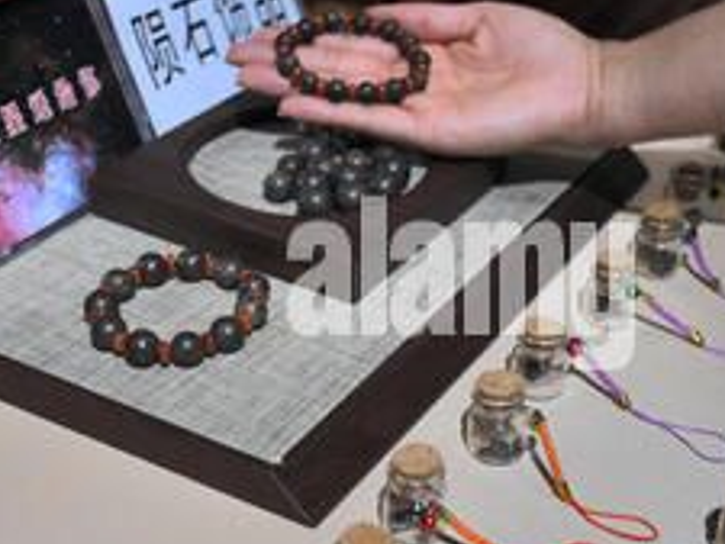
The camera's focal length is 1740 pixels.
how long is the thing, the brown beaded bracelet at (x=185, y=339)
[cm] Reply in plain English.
7.1 cm end to end.
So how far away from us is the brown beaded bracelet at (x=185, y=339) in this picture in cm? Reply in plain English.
Approximately 64.9 cm.
